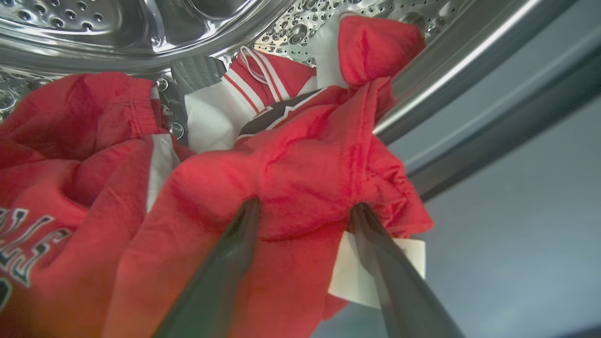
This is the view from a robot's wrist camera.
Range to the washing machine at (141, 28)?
Around 216 millimeters.
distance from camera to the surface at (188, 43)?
Around 236 millimeters.
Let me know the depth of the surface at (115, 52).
Around 221 millimeters.
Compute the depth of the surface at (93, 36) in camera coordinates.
Around 207 millimeters.
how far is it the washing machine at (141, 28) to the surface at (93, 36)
Around 44 millimeters.
